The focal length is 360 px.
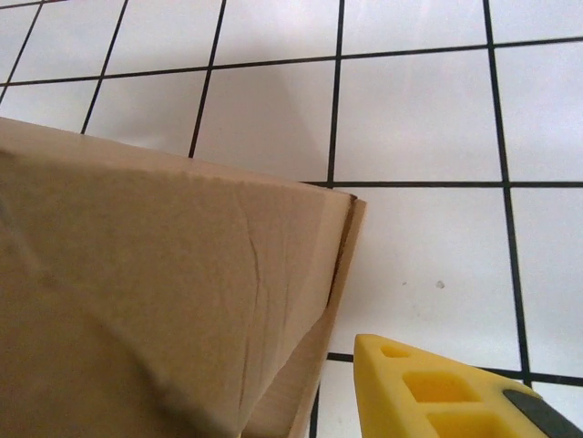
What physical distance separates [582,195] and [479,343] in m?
0.10

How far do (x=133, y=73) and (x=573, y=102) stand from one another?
0.31 m

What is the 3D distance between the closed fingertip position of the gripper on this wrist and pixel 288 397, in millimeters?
107

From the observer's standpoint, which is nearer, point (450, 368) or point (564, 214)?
point (450, 368)

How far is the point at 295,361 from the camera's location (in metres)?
0.19

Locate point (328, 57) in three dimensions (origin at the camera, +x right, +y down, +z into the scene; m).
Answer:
(0.027, -0.119, 0.258)

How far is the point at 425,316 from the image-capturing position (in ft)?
0.61

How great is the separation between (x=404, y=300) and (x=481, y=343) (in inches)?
1.62

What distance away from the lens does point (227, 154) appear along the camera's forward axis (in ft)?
0.81

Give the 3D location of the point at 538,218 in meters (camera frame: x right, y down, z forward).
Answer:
(0.134, -0.002, 0.192)

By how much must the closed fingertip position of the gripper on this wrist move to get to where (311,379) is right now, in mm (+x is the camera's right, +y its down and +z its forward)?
(8, 46, 93)

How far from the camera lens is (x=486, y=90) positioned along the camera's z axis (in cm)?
22.4

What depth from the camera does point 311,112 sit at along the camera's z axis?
0.805ft

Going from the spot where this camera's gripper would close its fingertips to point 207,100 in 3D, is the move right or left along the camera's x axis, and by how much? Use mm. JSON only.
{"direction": "left", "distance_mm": 65}

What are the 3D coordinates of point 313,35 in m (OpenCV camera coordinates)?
(0.017, -0.141, 0.269)

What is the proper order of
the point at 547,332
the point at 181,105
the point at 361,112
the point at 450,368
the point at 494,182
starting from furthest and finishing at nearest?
the point at 181,105 → the point at 361,112 → the point at 494,182 → the point at 547,332 → the point at 450,368

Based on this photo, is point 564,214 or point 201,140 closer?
point 564,214

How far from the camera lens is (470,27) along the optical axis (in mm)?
242

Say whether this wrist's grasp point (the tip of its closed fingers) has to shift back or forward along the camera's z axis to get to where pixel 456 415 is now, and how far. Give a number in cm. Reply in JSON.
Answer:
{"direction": "back", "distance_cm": 3.6}

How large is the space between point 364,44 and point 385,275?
0.546 ft

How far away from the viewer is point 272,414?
18.3cm

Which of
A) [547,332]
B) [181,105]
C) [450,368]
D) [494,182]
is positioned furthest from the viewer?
[181,105]

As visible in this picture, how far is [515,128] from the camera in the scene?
212 millimetres

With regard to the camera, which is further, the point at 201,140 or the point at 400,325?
the point at 201,140

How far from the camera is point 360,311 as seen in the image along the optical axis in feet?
0.64

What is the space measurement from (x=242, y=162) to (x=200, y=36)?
0.424 feet

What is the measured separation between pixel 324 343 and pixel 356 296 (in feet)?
0.10
